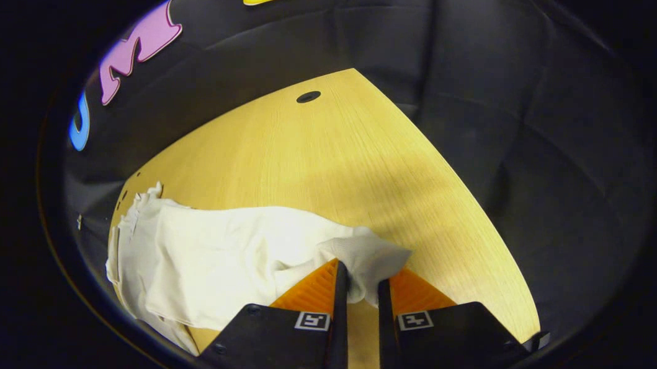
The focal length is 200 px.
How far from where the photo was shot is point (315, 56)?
0.412 m

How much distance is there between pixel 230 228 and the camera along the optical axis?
199mm

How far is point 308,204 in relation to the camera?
194 mm

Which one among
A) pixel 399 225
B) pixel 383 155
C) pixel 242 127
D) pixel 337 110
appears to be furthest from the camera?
pixel 242 127

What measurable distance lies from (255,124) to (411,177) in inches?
12.43

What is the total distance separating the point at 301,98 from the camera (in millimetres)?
375

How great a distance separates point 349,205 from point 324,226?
3.1cm

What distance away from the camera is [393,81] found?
18.30 inches

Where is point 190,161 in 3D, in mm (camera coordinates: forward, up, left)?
(366, 54, 315)

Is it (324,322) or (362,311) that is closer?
(324,322)

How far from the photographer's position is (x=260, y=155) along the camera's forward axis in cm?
27.7

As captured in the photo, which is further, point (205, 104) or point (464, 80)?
point (205, 104)

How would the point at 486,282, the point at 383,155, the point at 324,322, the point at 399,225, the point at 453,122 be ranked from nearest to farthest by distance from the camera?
the point at 324,322
the point at 486,282
the point at 399,225
the point at 383,155
the point at 453,122

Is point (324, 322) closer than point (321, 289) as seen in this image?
Yes

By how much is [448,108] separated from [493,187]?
0.278 meters

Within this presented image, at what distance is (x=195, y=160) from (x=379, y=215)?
0.391 meters

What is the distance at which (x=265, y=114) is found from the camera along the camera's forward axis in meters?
0.376

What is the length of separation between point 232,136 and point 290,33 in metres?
0.306

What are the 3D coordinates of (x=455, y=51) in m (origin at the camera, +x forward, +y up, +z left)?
(0.269, 0.333, -0.264)

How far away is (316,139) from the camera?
260 mm

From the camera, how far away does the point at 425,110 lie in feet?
1.571

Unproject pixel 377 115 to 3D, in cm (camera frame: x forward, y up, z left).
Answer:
(25.8, 11.0, -6.7)

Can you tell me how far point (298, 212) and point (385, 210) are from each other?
3.15 inches
